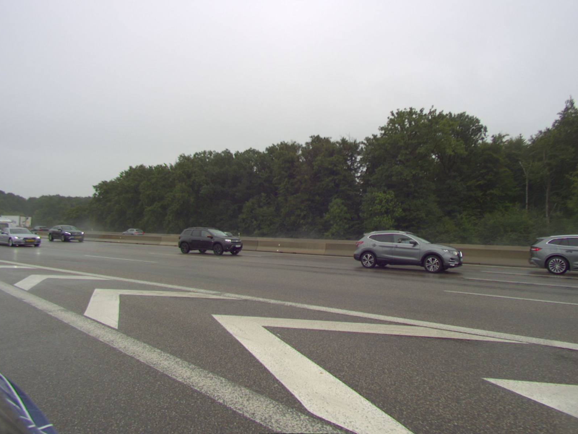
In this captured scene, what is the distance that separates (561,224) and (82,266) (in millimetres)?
71807

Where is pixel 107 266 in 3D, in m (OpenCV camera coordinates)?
(-7.13, 1.87, 14.49)

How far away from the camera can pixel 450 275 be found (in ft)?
42.7

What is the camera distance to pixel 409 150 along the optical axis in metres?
73.1

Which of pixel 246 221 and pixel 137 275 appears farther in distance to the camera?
pixel 246 221

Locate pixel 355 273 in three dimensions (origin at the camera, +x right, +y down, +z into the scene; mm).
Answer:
(2394, 1983, 12892)

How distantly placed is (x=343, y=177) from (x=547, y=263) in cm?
6090

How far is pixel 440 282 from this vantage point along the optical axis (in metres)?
10.8

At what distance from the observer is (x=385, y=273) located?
43.2ft

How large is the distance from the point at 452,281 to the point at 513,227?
5888 centimetres

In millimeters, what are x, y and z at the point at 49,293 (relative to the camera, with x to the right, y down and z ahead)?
(-5194, 1621, 8028)

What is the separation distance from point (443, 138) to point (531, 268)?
50.2 metres

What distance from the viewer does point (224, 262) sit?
17068mm

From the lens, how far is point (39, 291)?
8.26m

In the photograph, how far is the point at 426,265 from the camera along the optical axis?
1376cm

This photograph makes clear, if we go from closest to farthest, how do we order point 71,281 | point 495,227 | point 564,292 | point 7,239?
1. point 71,281
2. point 564,292
3. point 7,239
4. point 495,227

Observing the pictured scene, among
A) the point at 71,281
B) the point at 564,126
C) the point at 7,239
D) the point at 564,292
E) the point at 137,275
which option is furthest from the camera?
the point at 564,126

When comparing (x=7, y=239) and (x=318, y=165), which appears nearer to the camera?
(x=7, y=239)

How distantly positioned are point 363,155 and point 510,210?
30.6 meters

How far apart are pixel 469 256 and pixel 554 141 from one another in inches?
2461

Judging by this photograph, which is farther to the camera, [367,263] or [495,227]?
[495,227]

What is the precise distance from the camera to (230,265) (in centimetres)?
1537

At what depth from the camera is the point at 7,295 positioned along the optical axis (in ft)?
25.8
